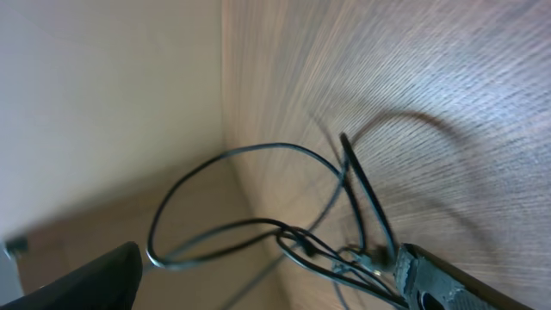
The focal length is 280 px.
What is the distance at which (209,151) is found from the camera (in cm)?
100.8

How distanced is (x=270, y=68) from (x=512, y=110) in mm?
278

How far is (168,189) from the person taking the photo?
98.4 cm

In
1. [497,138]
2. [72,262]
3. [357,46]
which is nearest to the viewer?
[497,138]

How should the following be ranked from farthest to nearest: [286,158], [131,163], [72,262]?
[72,262], [131,163], [286,158]

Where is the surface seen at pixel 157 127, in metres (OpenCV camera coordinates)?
(-0.297, -0.069, 0.721)

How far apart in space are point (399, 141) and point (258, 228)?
0.81 meters

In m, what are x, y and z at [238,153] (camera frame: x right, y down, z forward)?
(-0.095, -0.002, 0.787)

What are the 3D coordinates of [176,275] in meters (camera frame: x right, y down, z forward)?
(-0.313, 0.398, 0.909)

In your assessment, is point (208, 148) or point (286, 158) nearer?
point (286, 158)

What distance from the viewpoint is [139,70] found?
0.52 m

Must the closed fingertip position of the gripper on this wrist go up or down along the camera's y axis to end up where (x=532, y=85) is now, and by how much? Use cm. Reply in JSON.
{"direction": "up", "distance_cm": 6.4}

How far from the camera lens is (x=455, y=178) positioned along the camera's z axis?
0.548 feet

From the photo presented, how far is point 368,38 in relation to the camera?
0.19m

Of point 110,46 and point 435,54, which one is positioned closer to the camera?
point 435,54

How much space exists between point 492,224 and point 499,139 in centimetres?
5.2

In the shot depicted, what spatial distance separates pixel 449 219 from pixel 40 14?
50.6 centimetres

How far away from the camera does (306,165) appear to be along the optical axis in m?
0.37

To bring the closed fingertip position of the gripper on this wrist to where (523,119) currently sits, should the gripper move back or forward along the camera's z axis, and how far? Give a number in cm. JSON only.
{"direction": "forward", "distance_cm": 3.0}

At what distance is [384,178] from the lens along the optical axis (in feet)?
0.76

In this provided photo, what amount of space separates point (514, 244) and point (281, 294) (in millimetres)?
886

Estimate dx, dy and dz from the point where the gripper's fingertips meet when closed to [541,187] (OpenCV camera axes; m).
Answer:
(0.124, -0.020, 0.032)

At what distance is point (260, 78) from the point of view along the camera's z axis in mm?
416

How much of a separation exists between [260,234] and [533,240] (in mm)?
858

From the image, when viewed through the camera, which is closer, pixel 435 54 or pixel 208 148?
pixel 435 54

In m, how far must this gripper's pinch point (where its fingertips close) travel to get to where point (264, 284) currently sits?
0.92

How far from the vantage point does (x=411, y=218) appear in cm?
21.6
